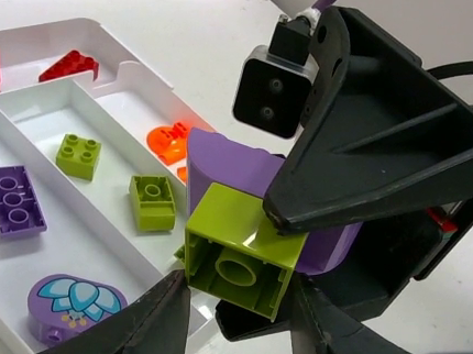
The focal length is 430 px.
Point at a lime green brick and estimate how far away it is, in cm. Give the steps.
Location: (240, 262)
Edges: (186, 225), (293, 271)
Size in pixels = sqrt((293 - 186)^2 + (271 - 225)^2) = 116 px
Real size ≈ 3.3 cm
Distance from the camera = focal length * real size / size in pixels = 430 * 3.3 / 116 = 12.2 cm
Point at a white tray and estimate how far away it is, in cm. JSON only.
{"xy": [14, 126], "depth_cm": 35.0}
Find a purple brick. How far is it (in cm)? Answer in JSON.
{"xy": [14, 206], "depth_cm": 31.6}
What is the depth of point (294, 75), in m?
0.241
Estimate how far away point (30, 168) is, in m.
0.365
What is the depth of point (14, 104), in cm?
37.5
